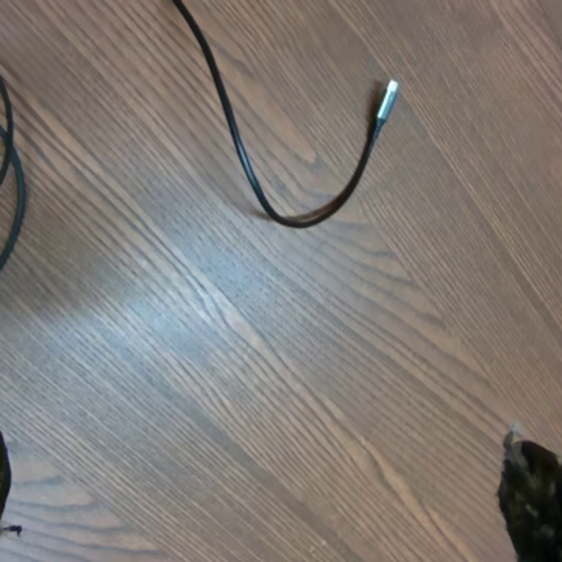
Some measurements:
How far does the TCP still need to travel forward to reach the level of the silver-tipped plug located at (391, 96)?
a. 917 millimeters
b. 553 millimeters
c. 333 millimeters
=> c
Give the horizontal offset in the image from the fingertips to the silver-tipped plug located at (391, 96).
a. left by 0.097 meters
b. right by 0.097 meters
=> b
